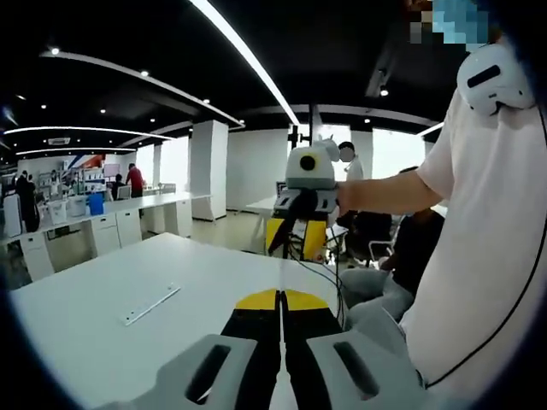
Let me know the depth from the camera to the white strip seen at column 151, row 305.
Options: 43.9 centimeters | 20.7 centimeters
43.9 centimeters
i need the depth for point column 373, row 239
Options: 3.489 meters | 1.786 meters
1.786 meters
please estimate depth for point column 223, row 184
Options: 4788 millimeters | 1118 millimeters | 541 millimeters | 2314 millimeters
4788 millimeters
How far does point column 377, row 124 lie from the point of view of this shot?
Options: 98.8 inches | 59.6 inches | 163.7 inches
163.7 inches
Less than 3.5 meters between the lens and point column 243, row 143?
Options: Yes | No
No
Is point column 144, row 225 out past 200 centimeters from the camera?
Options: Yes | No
Yes
